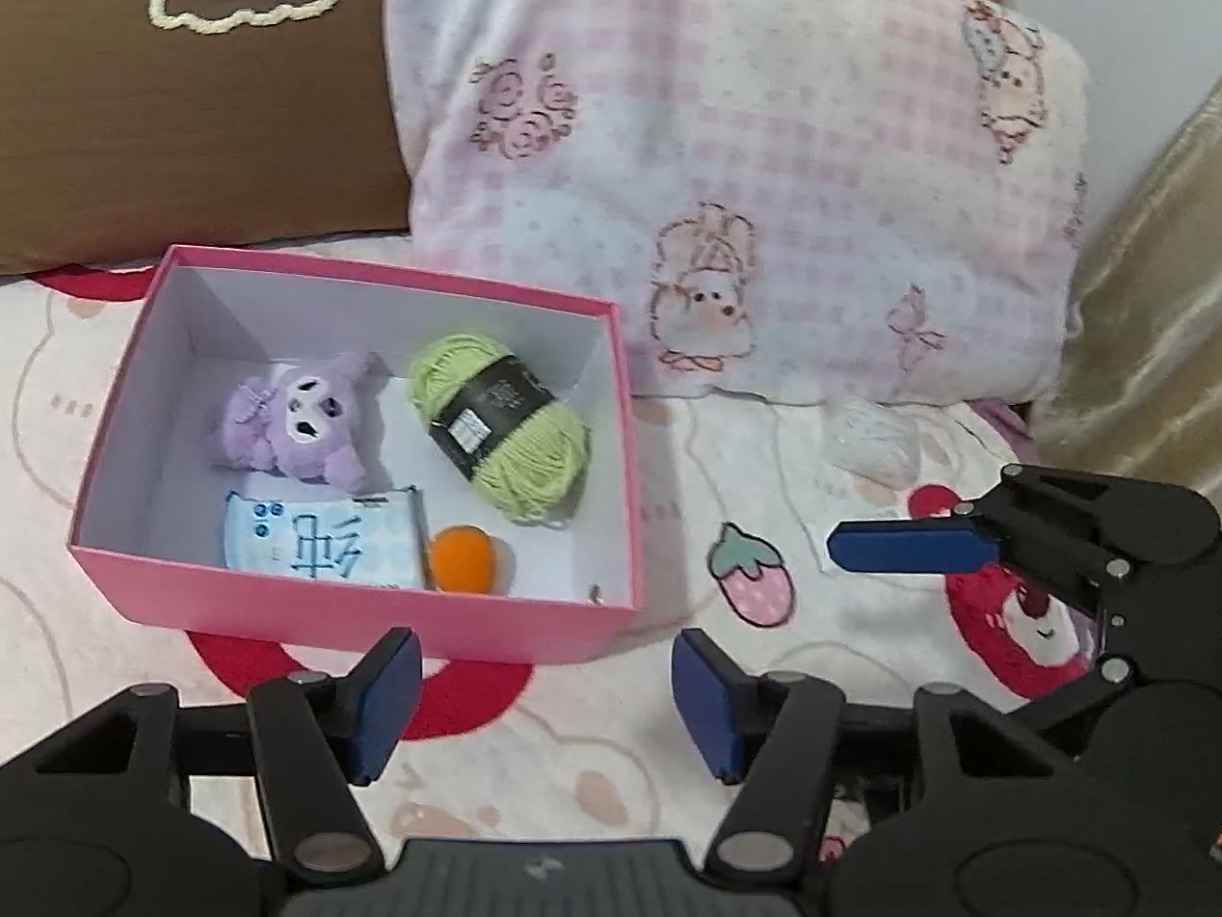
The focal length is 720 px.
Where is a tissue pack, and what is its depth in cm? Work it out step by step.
Pixel: (325, 547)
Edge pixels: (223, 543), (425, 539)
Size in pixels = √((425 - 223)² + (543 - 539)²) = 202 px
True size ≈ 12.3 cm
Distance from the camera = focal length · true size / size in pixels = 720 · 12.3 / 202 = 43.8 cm
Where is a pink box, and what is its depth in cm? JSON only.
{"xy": [378, 600], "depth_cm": 32.8}
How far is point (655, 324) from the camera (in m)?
0.512
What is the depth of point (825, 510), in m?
0.543
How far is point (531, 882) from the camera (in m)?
0.057
